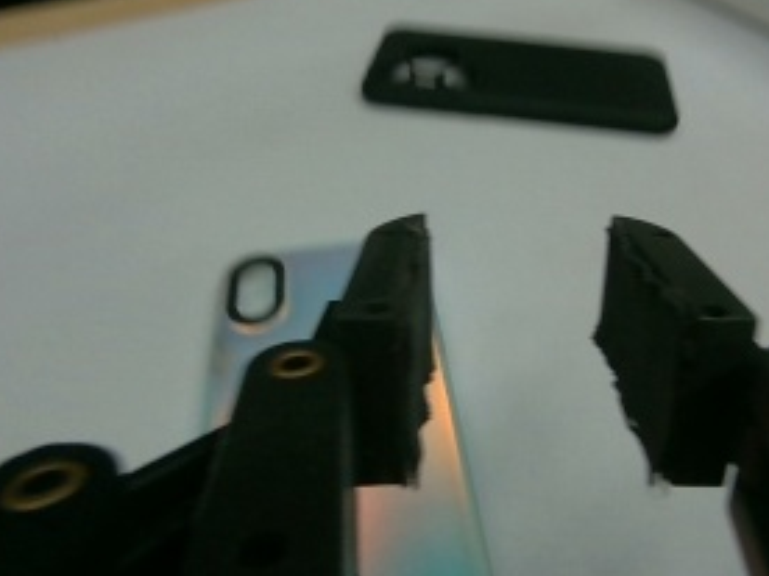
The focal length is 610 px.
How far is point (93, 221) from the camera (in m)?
0.245
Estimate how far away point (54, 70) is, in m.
0.323
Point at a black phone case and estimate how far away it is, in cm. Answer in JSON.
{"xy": [447, 73], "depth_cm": 32.1}
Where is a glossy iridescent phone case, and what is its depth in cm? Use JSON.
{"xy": [419, 518], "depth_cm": 16.9}
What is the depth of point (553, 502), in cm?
17.5
